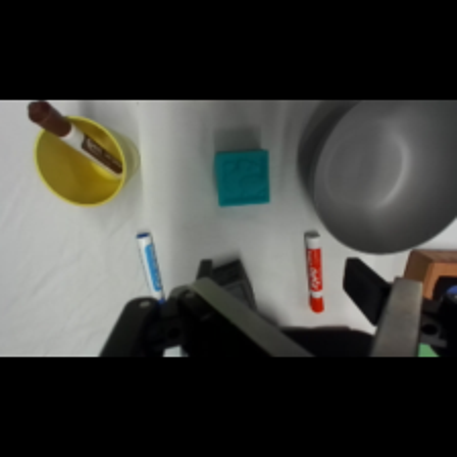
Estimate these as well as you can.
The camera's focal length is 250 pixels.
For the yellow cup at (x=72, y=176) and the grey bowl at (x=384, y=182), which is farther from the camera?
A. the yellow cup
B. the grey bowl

B

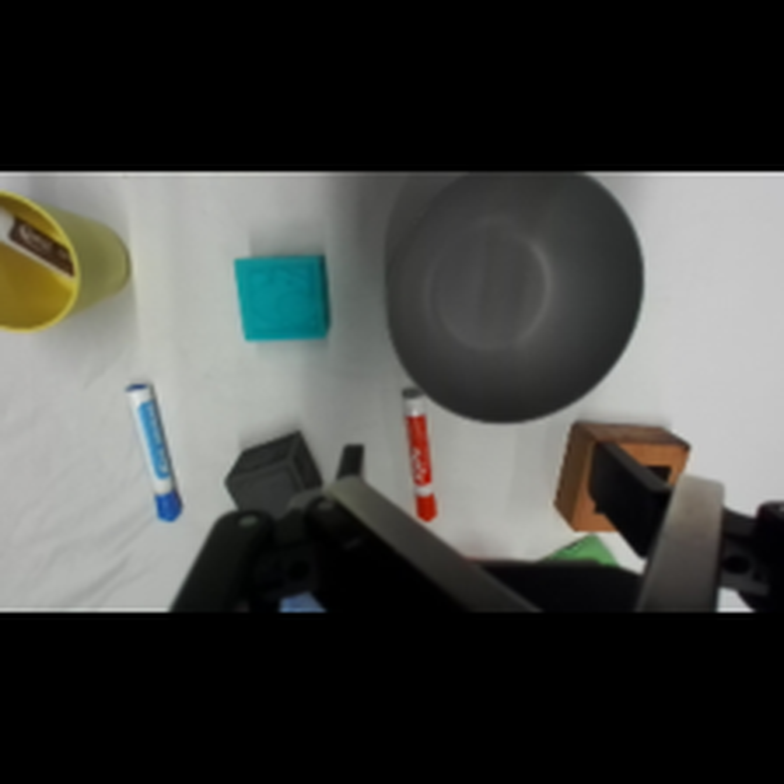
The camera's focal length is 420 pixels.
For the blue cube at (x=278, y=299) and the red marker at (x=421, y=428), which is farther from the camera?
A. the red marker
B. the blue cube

A

